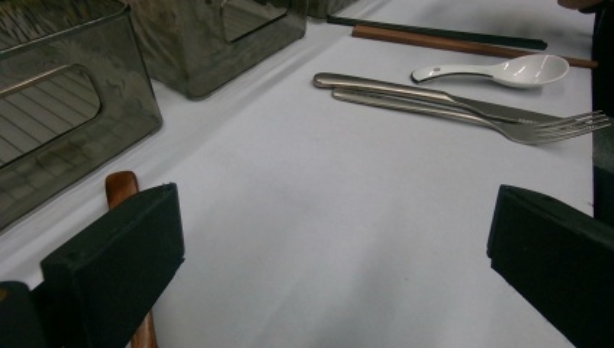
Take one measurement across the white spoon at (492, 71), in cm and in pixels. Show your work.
Real span: about 12.9 cm
Opposite edges: (413, 71), (566, 71)
Span in pixels = 566 - 413 = 153 px
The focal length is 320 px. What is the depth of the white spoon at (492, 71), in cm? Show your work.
Distance from the camera = focal length * real span / span in pixels = 320 * 12.9 / 153 = 27.0 cm
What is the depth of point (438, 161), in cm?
21.4
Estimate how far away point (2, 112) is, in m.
0.202
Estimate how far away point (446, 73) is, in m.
0.270
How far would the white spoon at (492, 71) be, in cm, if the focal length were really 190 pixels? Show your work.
Distance from the camera = focal length * real span / span in pixels = 190 * 12.9 / 153 = 16.0 cm
